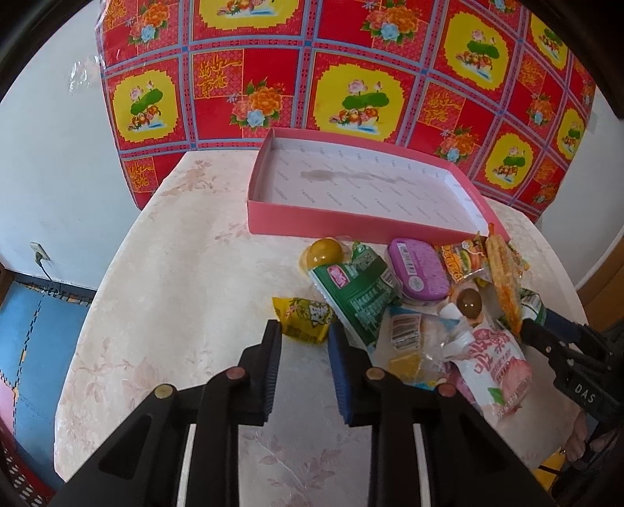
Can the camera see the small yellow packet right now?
Yes.
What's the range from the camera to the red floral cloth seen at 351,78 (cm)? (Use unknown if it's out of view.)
~21.7 cm.
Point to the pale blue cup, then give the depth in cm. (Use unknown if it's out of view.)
unknown
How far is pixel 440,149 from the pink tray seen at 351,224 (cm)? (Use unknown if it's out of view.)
~24.6 cm.
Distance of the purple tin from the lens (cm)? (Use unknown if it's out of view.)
~16.8 cm.
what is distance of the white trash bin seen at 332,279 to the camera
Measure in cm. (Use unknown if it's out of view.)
unknown
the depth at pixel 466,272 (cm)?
~16.8 cm.
